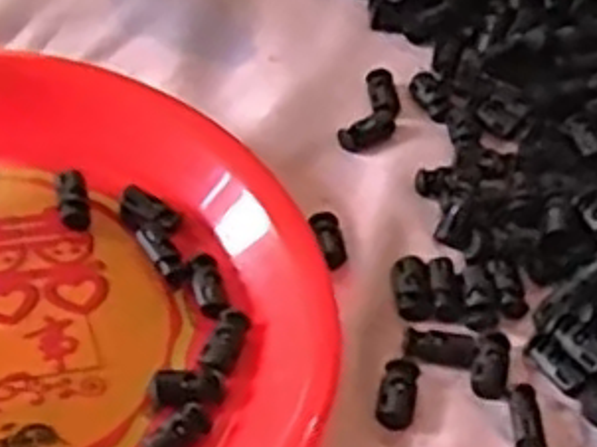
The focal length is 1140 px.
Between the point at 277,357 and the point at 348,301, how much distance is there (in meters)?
0.04

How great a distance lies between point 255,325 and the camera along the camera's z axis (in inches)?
17.60

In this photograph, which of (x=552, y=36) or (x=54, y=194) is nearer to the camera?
(x=54, y=194)

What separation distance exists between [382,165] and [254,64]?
88mm

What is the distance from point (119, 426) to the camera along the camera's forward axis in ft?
1.33

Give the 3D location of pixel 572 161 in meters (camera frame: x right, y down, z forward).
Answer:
(0.121, -0.027, 0.521)

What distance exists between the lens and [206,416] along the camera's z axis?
416 millimetres

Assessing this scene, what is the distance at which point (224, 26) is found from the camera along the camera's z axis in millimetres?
579

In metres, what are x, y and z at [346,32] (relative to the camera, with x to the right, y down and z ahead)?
(0.024, -0.096, 0.588)

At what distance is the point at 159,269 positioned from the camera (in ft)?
1.49

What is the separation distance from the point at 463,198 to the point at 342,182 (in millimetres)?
53

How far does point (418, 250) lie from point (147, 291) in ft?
0.39

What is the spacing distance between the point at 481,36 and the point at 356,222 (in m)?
0.14

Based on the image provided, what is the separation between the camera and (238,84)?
1.805 feet

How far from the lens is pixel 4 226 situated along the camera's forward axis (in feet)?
1.49

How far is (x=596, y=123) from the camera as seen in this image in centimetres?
53.2

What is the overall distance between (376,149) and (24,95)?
0.532ft

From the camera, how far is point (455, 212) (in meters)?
0.49

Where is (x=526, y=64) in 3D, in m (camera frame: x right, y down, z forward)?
(0.109, -0.076, 0.566)
